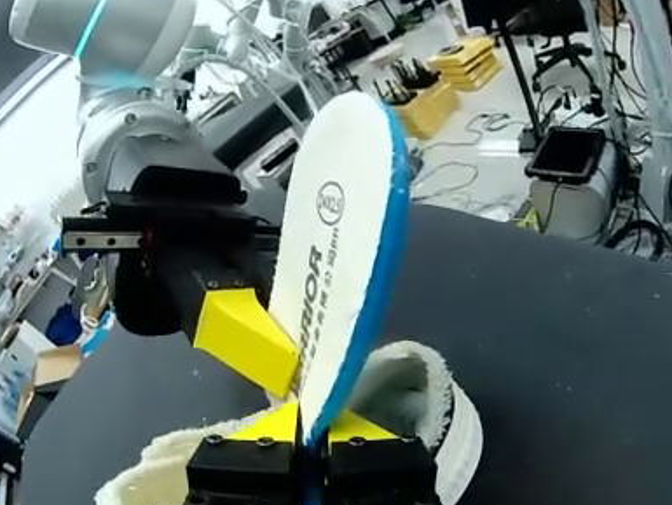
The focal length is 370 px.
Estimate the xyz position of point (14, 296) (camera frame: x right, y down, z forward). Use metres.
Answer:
(-3.731, 0.467, 3.073)

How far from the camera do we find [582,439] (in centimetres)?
12.7

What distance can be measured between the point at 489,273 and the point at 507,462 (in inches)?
4.93

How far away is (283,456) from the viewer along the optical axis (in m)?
0.076

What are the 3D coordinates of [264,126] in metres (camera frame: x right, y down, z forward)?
(-0.249, -0.448, 1.239)

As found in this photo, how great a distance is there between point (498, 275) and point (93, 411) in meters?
0.492

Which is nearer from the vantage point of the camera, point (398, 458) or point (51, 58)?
point (398, 458)

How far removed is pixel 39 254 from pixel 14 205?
0.695 metres

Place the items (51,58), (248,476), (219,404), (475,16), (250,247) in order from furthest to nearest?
(51,58)
(475,16)
(219,404)
(250,247)
(248,476)

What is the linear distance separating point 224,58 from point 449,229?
1.267 meters

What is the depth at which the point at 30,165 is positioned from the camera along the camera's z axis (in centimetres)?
318.4

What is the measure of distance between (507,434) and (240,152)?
3.940 feet

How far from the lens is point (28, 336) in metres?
2.439

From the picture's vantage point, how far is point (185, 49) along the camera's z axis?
1.119m

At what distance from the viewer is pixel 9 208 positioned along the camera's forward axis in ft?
10.115

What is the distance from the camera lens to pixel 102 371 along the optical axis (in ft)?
1.463

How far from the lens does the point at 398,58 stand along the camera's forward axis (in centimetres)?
248.1

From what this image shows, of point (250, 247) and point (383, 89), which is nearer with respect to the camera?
point (250, 247)

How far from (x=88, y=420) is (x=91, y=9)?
0.469m

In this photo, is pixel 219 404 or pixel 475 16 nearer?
pixel 219 404

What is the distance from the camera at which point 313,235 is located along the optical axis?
4.21 inches

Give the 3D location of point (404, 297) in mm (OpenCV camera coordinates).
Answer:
(48, 32, 258)

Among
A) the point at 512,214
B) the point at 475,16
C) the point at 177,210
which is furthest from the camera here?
the point at 475,16
